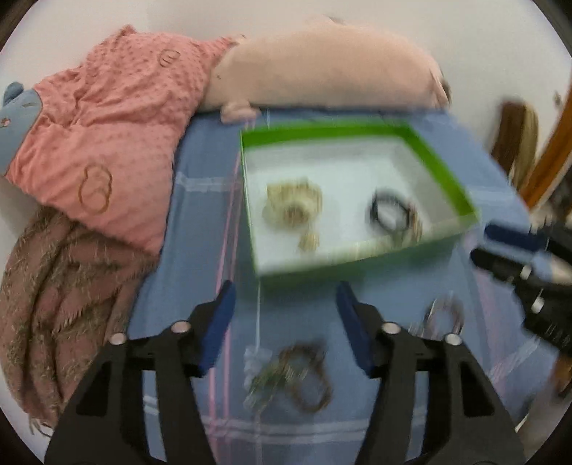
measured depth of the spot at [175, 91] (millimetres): 314
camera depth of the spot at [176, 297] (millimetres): 224
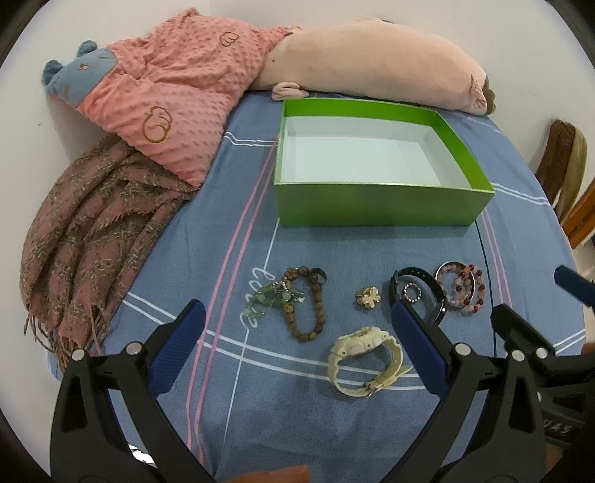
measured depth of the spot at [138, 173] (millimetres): 252
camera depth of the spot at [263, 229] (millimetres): 273
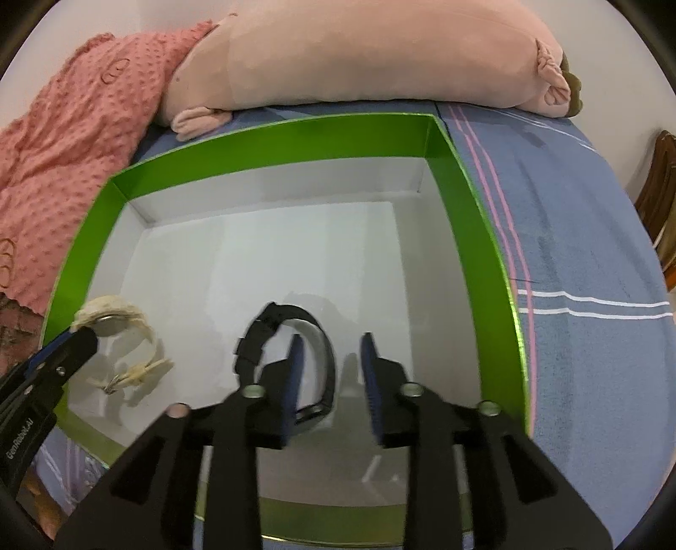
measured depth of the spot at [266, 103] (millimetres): 284
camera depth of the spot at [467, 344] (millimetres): 112
